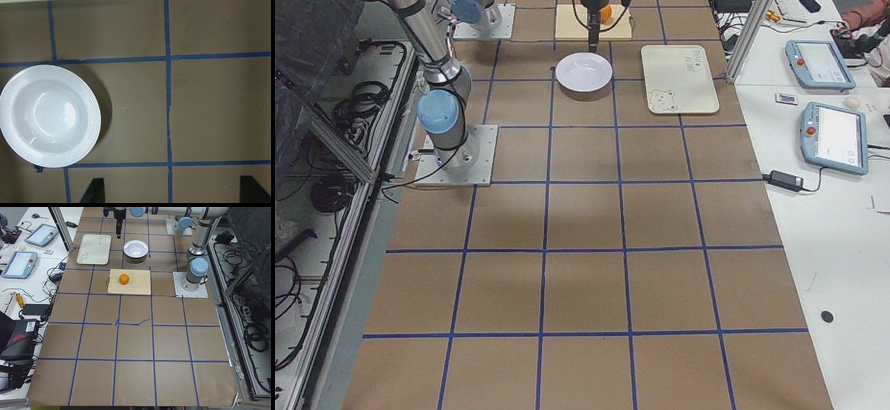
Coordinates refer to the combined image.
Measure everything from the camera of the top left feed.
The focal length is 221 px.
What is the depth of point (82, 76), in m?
0.483
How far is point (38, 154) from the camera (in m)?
0.485
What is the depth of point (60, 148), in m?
0.488
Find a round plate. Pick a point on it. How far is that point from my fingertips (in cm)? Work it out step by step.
Where the fingertips would meet: pixel (171, 183), depth ≈ 16.0 cm
Round plate: pixel (50, 115), depth ≈ 49.2 cm
Ahead = object depth - fingertip depth = 49.2 - 16.0 = 33.2 cm
Right of the fingertips ≈ -24.7 cm
Down from the fingertips ≈ -2.4 cm
Distance = √(ahead² + right² + down²) = √(33.2² + (-24.7)² + (-2.4)²) = 41.4 cm
